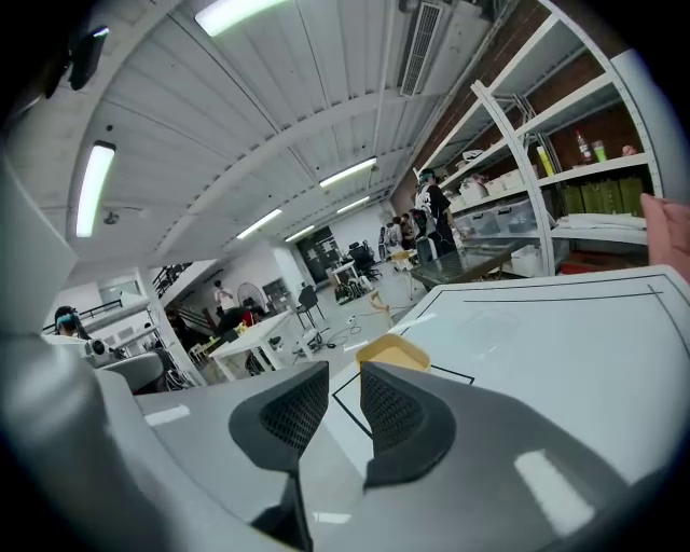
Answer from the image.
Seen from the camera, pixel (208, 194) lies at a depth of 189 centimetres.
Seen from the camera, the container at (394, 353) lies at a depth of 38 centimetres.
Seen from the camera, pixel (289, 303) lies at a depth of 517 centimetres.
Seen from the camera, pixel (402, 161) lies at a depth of 403 centimetres.
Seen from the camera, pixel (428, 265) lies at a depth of 147 centimetres.
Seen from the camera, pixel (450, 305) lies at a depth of 46 centimetres.
